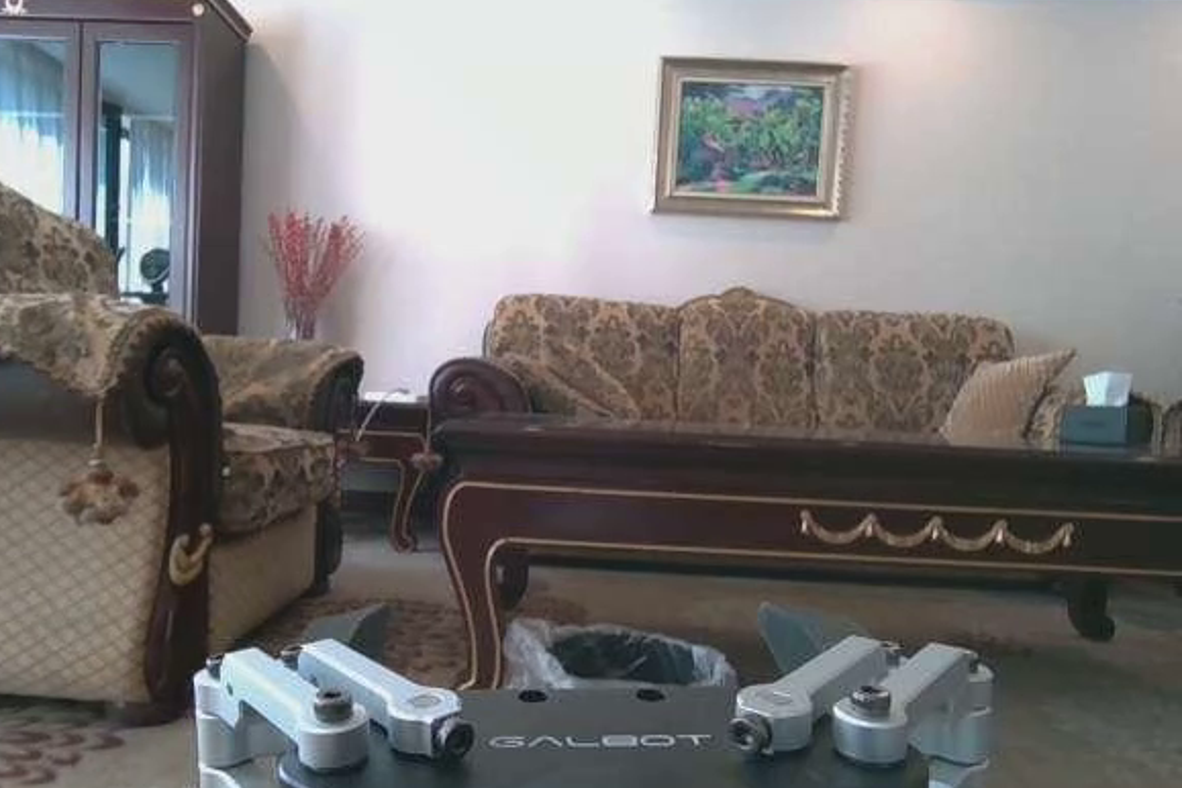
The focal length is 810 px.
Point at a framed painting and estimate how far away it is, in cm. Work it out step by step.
Position in the image: (754, 129)
Opposite edges: (659, 133), (845, 142)
Size in the image = sqrt((845 - 659)^2 + (142 - 133)^2) = 186 px
True size ≈ 76.8 cm
Distance from the camera = focal length * true size / size in the image = 810 * 76.8 / 186 = 334.5 cm
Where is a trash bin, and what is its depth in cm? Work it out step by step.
Position in the image: (550, 658)
Opposite edges: (505, 654), (721, 654)
Size in the image = 721 - 505 = 216 px
True size ≈ 26.0 cm
Distance from the camera = focal length * true size / size in the image = 810 * 26.0 / 216 = 97.5 cm
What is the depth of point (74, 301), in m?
1.105
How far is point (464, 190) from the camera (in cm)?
341.2
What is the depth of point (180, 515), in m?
1.284
